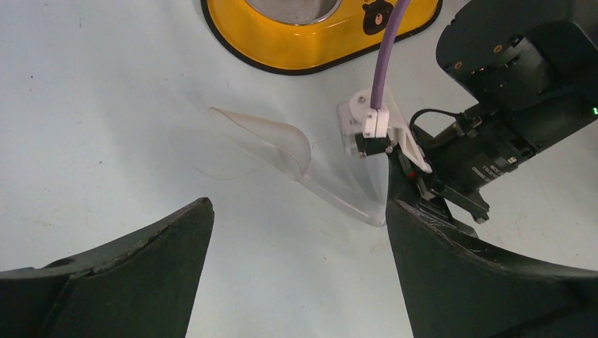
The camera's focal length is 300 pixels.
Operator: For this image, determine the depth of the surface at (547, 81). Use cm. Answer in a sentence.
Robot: Seen from the camera, the surface at (547, 81) lies at a depth of 17.6 centimeters.
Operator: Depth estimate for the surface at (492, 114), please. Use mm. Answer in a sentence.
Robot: The surface at (492, 114) is at a depth of 211 millimeters.
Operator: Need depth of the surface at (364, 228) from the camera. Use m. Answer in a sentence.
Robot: The distance between the lens and the surface at (364, 228) is 0.361 meters.
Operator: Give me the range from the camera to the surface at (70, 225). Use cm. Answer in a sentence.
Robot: The surface at (70, 225) sits 29.3 centimeters from the camera.
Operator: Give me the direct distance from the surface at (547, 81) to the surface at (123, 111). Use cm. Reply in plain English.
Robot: Straight-line distance, the surface at (547, 81) to the surface at (123, 111): 37.5 centimeters.
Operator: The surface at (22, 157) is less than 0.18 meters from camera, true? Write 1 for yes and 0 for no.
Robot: 0
